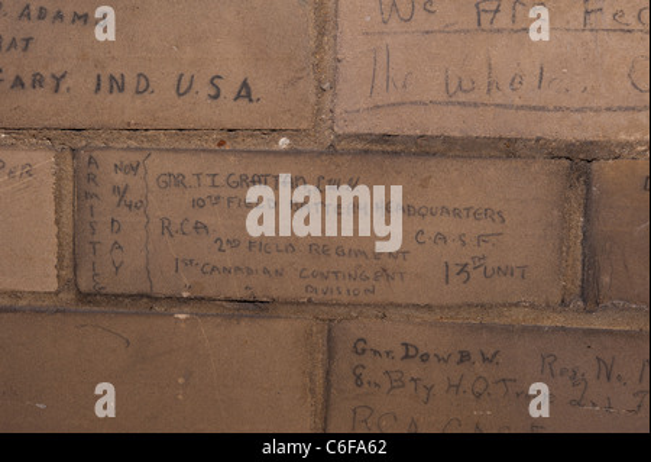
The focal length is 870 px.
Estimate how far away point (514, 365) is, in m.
0.40
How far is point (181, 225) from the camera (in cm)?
39.6
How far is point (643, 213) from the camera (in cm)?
38.2
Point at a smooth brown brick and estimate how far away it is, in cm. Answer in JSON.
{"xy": [236, 264], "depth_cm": 39.7}
